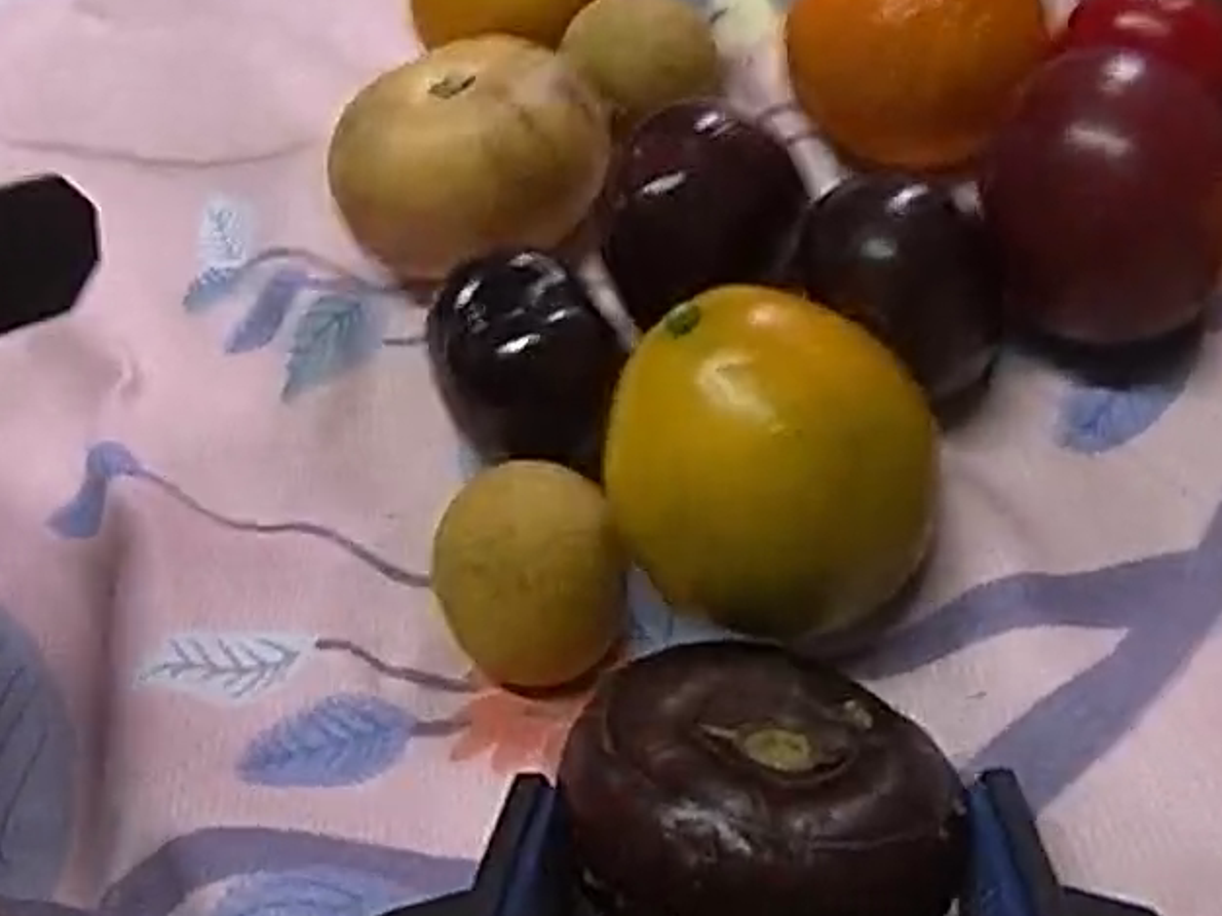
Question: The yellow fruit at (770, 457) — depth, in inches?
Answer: 4.8in.

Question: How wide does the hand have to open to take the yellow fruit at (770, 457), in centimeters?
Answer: Something like 3.7cm.

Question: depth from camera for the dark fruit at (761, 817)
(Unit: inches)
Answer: The depth is 4.2in.

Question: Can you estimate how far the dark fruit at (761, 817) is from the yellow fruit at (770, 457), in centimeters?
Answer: They're about 3.7cm apart.

